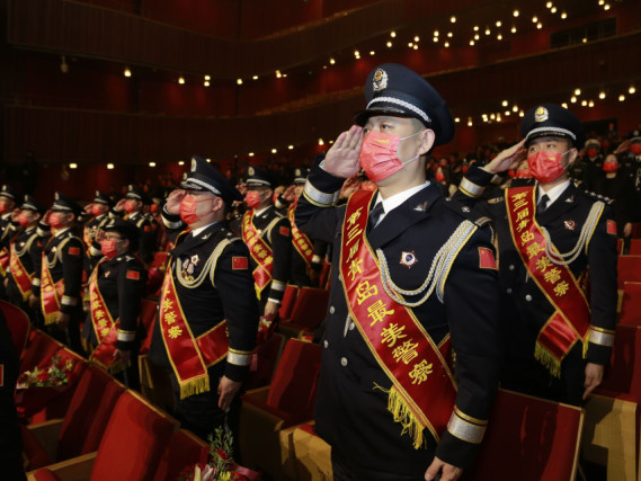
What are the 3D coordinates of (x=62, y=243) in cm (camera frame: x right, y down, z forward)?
(-265, 3, 544)

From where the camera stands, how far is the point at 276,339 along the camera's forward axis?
385 cm

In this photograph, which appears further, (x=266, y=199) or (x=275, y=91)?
(x=275, y=91)

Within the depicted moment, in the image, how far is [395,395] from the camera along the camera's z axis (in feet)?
5.15

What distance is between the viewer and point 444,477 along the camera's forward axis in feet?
4.76

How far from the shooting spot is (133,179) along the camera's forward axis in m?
19.9

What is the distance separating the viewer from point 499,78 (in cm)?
1532

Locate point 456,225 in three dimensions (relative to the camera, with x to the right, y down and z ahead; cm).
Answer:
(41, -4, 157)

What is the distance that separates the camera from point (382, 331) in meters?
1.60

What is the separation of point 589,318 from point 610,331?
7.7 inches

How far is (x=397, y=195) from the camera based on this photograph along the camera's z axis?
174 centimetres

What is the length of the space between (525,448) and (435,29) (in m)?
16.8

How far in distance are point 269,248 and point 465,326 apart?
3.45m

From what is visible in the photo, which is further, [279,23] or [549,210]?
[279,23]

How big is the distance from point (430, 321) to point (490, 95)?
605 inches

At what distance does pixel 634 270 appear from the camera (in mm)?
5085

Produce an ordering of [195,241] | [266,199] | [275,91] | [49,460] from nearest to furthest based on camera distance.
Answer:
[49,460]
[195,241]
[266,199]
[275,91]

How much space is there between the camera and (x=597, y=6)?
15.9m

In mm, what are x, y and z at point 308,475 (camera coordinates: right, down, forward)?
(-58, 1120, 2479)

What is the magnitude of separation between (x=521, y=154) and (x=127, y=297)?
2.78m

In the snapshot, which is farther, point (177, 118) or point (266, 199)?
point (177, 118)

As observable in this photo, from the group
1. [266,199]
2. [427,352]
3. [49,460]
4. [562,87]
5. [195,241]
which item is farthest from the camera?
[562,87]

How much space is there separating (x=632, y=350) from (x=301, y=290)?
294 cm
